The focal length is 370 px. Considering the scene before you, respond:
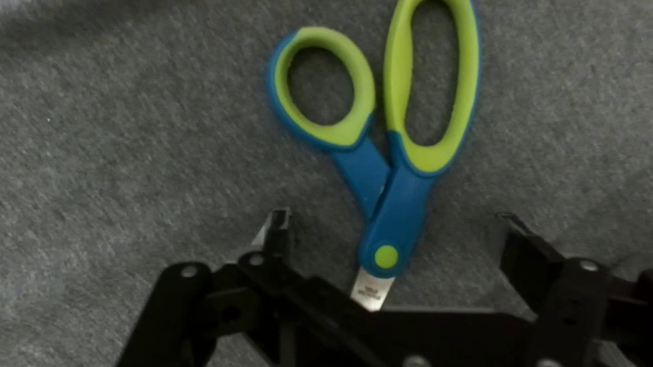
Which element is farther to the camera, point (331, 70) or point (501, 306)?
point (501, 306)

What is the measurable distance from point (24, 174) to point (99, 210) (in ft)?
0.10

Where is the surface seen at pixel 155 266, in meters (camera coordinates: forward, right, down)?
(0.158, -0.072, 0.034)

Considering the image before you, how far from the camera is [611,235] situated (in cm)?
17.6

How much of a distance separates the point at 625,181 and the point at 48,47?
0.25 meters

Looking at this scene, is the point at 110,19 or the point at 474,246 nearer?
the point at 110,19

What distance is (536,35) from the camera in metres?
0.16

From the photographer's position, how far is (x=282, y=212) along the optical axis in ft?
0.51

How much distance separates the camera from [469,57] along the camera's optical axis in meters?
0.15

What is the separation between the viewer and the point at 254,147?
0.511 feet

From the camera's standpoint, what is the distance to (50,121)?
0.15 m

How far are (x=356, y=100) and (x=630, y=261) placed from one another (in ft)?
0.50

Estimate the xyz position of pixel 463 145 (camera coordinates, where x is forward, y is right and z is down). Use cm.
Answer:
(16.4, 6.0, -1.8)

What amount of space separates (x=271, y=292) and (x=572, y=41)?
0.16 metres

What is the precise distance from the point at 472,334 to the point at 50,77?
0.560 ft

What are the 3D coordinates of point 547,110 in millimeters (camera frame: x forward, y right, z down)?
(165, 97, -33)

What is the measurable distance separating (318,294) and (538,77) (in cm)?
13.9

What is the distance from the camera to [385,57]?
5.98 inches

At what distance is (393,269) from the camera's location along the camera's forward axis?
0.16 metres

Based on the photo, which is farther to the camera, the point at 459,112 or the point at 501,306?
the point at 501,306

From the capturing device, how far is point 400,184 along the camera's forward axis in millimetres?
154
